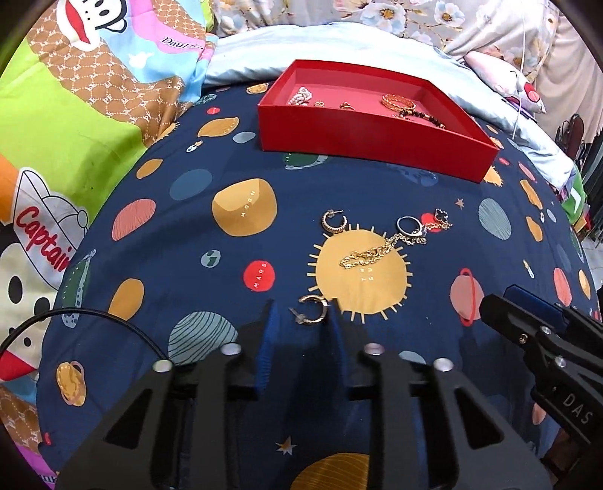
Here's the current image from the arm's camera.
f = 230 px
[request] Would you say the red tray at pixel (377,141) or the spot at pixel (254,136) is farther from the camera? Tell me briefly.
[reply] Probably the spot at pixel (254,136).
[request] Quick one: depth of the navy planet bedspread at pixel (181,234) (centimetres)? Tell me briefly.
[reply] Roughly 15.1 cm.
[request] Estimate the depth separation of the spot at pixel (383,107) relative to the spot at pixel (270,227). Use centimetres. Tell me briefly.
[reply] Roughly 13.0 cm farther from the camera.
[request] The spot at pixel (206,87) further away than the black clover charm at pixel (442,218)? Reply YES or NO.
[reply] YES
